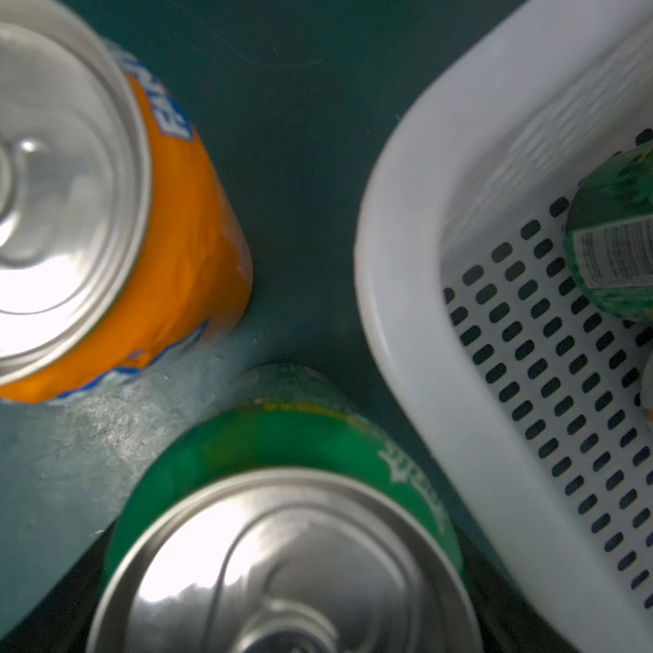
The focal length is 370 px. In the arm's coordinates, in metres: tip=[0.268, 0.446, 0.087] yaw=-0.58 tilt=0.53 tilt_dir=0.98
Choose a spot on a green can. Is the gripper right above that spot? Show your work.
Green can: pixel (284, 509)
Spot straight below the gripper: (274, 450)
Gap right in the image ≈ 0.001 m
Gap up in the image ≈ 0.020 m, ignoring height (the point only appears below the landing spot because of the viewpoint)
Image right, in the arm's axes = (cos(yaw), sin(yaw)) = (cos(-0.58), sin(-0.58)) = (0.836, -0.548)
Image up, in the arm's axes = (-sin(yaw), cos(yaw)) = (0.548, 0.836)
Move = gap right × image right + gap up × image up = 0.001 × (0.836, -0.548) + 0.020 × (0.548, 0.836) = (0.012, 0.016) m
Goal = tip + move = (0.268, 0.446) + (0.012, 0.016) = (0.280, 0.462) m
Distance to move = √(0.012² + 0.016²) = 0.02000 m
Lined up (within 0.02 m)? 0.02000 ≥ 0.02, so no
